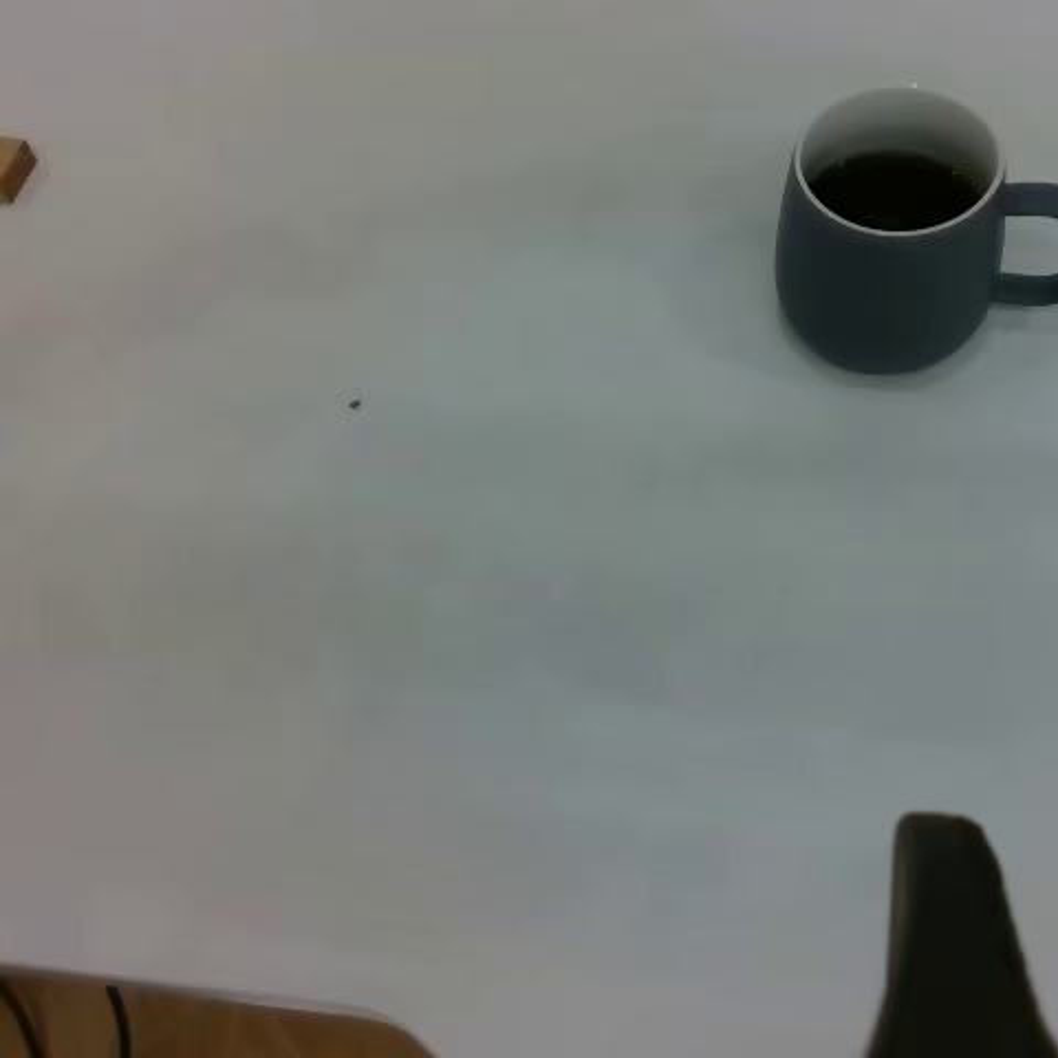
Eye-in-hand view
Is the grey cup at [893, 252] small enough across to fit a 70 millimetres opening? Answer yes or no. no
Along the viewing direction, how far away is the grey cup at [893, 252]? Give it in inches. In this image, the depth of the grey cup at [893, 252] is roughly 19.9 inches.
